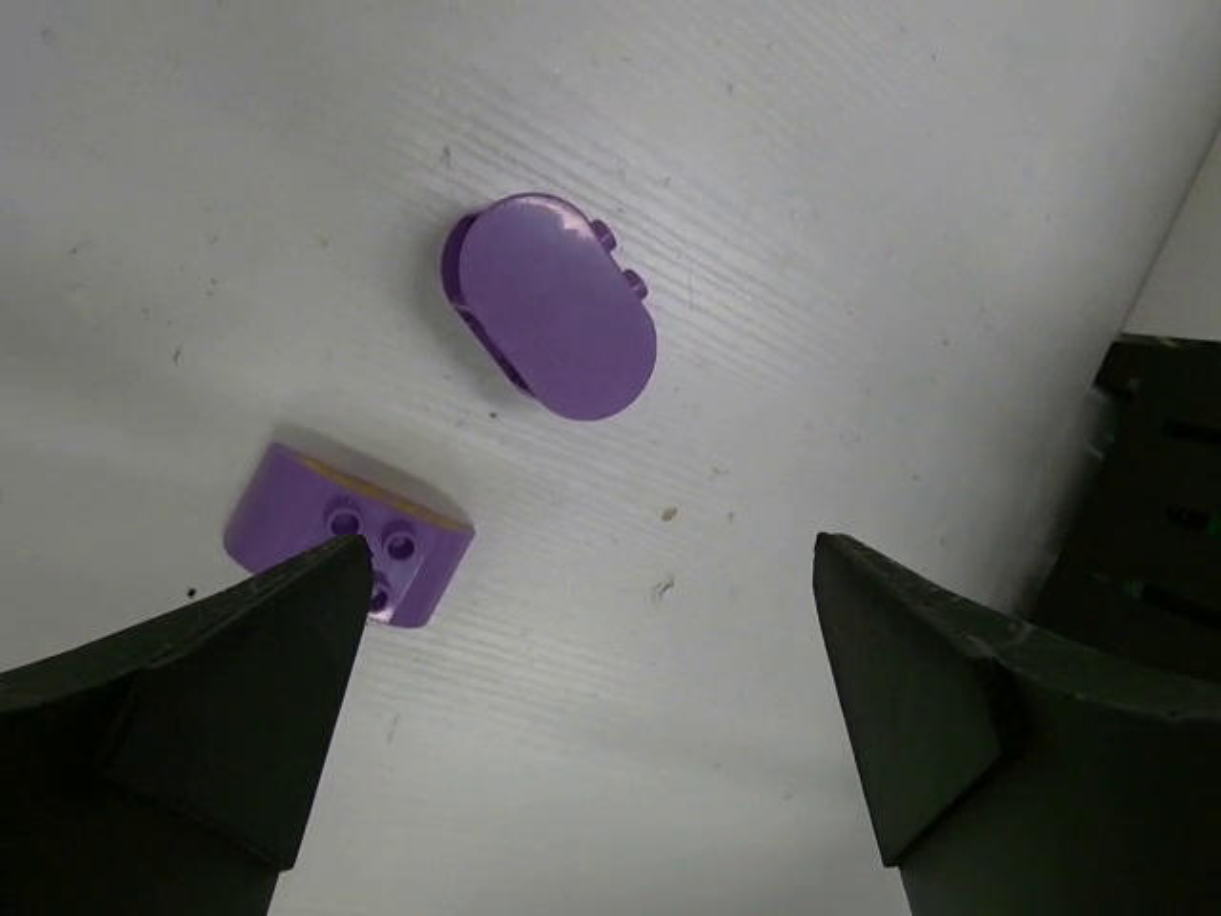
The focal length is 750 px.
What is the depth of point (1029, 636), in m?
0.090
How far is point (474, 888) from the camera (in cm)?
26.5
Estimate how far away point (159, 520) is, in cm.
19.8
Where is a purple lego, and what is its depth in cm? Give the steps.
Position in the image: (531, 277)
Endpoints: (489, 209), (630, 403)
Apparent span = sqrt((630 - 489)^2 + (403 - 209)^2) = 240 px
Real span: about 6.2 cm
Depth = focal length * real span / apparent span = 750 * 6.2 / 240 = 19.4 cm
